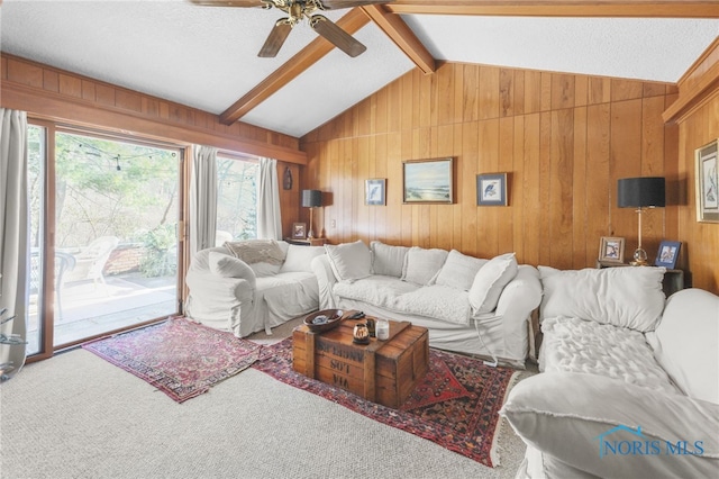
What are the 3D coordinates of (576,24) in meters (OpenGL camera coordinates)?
(1.70, 1.68, -2.53)

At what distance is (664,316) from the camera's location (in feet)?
7.27

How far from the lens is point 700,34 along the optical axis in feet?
7.03

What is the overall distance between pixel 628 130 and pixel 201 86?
441cm

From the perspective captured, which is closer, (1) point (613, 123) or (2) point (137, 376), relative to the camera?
(2) point (137, 376)

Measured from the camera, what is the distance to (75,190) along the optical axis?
322 cm

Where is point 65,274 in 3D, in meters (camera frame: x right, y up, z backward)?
(-2.94, -0.35, -3.23)

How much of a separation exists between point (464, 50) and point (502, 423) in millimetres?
3607

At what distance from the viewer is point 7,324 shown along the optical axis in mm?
2691

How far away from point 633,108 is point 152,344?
5.13m

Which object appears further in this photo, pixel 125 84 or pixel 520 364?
pixel 125 84

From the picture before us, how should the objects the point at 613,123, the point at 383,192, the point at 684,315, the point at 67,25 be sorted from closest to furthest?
1. the point at 684,315
2. the point at 67,25
3. the point at 613,123
4. the point at 383,192

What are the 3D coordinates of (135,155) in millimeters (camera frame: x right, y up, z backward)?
(-2550, 952, -3676)

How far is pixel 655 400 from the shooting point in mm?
928

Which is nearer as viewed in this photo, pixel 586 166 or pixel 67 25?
pixel 67 25

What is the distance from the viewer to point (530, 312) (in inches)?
108

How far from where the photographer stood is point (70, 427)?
195 centimetres

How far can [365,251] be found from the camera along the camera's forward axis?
4270mm

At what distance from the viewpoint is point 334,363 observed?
2.39 meters

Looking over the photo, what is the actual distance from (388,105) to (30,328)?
4.61m

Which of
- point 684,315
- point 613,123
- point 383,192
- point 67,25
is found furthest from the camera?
point 383,192

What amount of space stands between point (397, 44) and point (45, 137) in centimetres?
346

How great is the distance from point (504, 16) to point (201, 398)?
366cm
